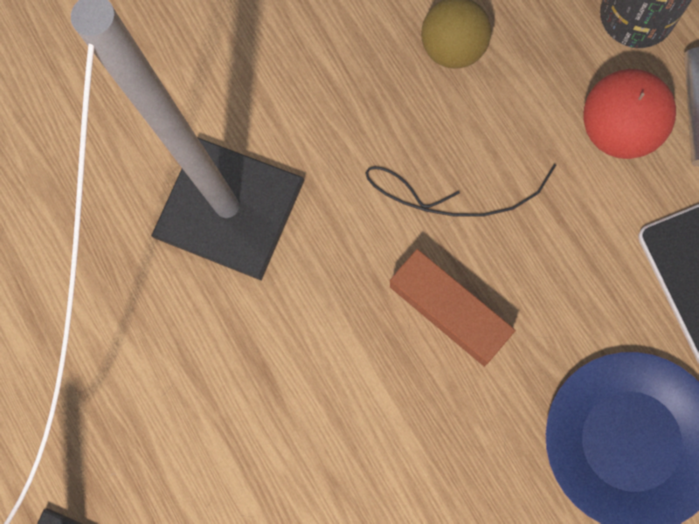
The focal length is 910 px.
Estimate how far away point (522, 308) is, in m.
0.844
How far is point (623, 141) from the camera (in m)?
0.811
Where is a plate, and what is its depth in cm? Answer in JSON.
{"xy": [627, 440], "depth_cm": 81.1}
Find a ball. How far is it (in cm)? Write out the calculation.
Location: (456, 33)
Edge pixels: (421, 34), (490, 34)
Size in pixels = 490 − 421 = 69 px
Actual size ≈ 6.4 cm
Depth = focal length × actual size / size in pixels = 910 × 6.4 / 69 = 84.4 cm
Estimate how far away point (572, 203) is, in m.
0.862
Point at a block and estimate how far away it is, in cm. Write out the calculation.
Location: (451, 307)
Edge pixels: (401, 266), (500, 348)
Size in pixels = √((500 − 401)² + (348 − 266)²) = 129 px
Actual size ≈ 11.3 cm
Depth = focal length × actual size / size in pixels = 910 × 11.3 / 129 = 79.7 cm
